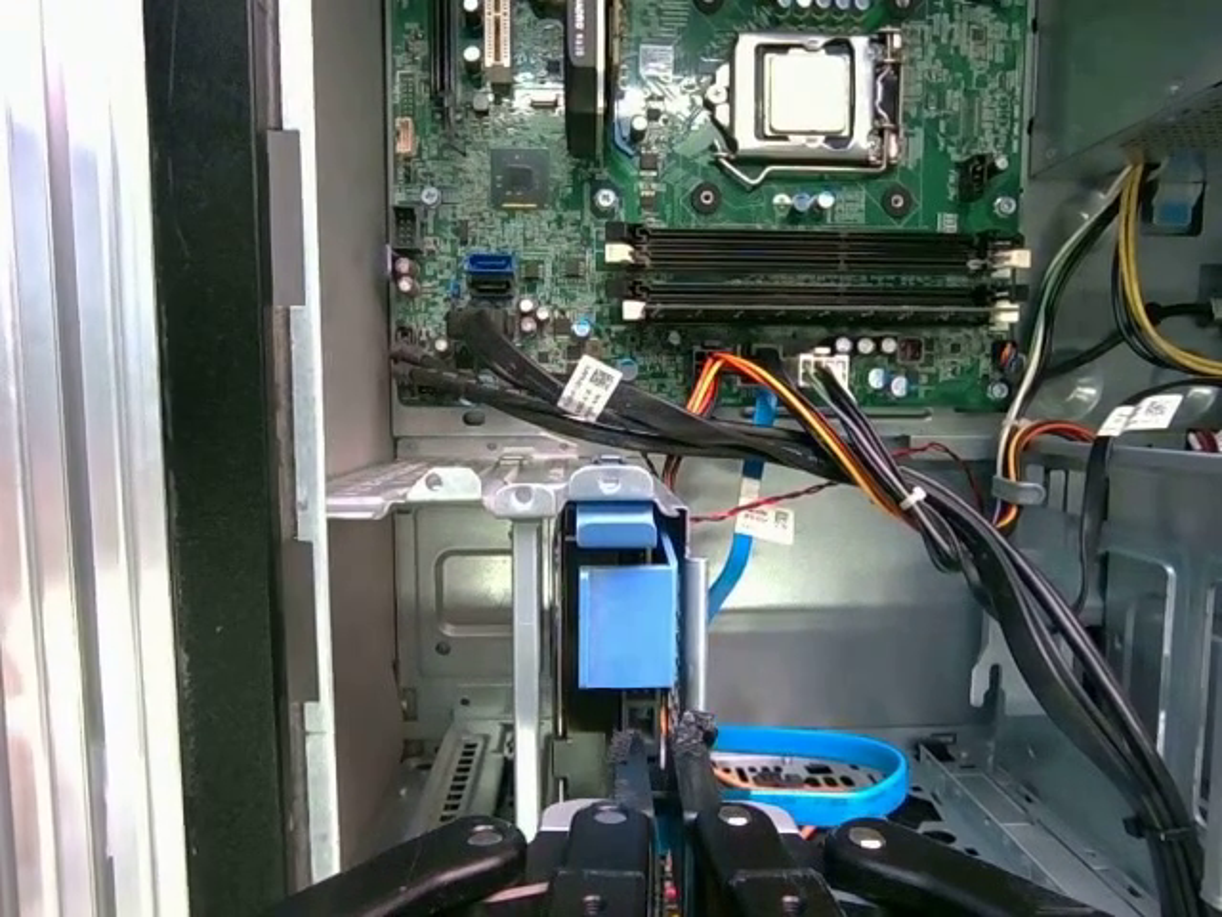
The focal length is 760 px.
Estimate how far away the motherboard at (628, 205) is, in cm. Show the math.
Physical size ≈ 24.2 cm
Edges: (392, 205), (1020, 205)
Apparent size = 1020 − 392 = 628 px
Distance = focal length × physical size / apparent size = 760 × 24.2 / 628 = 29.3 cm
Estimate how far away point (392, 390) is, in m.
0.292
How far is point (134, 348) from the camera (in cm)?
13.4
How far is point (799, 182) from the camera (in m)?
0.290
